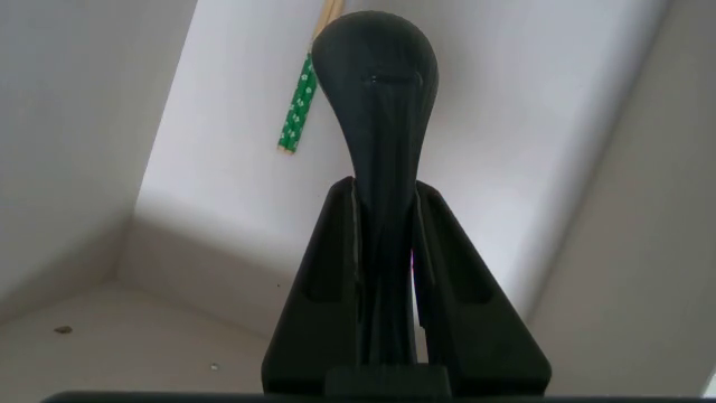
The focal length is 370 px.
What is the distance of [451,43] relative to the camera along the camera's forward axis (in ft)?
0.839

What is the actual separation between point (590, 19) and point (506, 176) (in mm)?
121

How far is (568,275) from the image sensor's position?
9.52 inches

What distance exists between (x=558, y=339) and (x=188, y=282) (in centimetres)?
27.0

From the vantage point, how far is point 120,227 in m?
0.280

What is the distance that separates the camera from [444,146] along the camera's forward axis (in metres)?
0.265

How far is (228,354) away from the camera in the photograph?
264 mm

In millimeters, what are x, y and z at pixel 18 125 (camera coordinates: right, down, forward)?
(-161, -36, 171)

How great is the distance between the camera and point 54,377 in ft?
0.619

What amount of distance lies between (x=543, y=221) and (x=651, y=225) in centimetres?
8.1

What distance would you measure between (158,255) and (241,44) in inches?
6.93

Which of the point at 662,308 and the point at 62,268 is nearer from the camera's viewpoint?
the point at 662,308

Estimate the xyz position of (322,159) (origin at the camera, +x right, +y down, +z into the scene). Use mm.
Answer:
(-25, -30, 269)

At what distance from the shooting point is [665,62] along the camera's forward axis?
223mm

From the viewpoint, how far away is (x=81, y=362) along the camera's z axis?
205 mm

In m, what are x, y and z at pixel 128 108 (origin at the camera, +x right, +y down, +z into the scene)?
(-0.151, -0.061, 0.239)

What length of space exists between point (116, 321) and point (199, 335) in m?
0.055

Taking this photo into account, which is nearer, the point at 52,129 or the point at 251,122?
the point at 52,129

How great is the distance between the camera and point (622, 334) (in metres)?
0.183

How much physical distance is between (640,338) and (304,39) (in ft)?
0.859

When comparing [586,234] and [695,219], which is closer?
[695,219]
